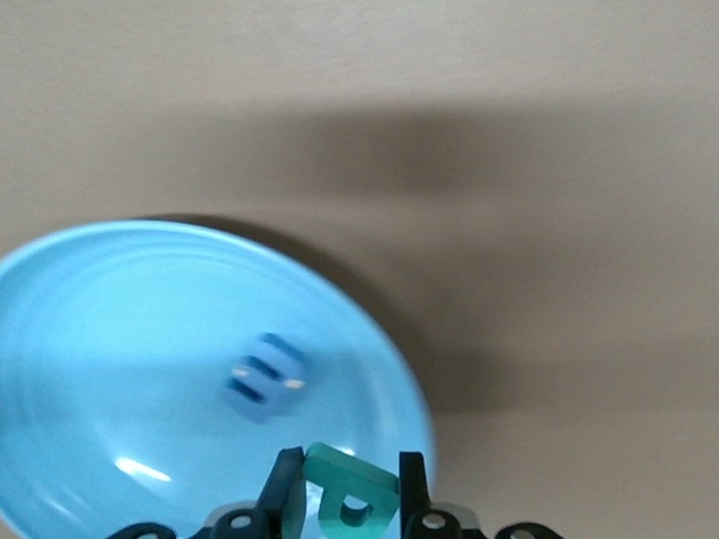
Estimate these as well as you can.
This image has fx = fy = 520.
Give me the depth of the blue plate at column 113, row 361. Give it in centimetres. about 22 centimetres
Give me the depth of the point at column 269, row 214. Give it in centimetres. about 20 centimetres
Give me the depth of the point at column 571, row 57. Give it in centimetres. about 17 centimetres
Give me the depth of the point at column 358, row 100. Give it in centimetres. about 18 centimetres
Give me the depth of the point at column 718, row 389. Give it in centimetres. about 21 centimetres
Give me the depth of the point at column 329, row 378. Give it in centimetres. about 21 centimetres
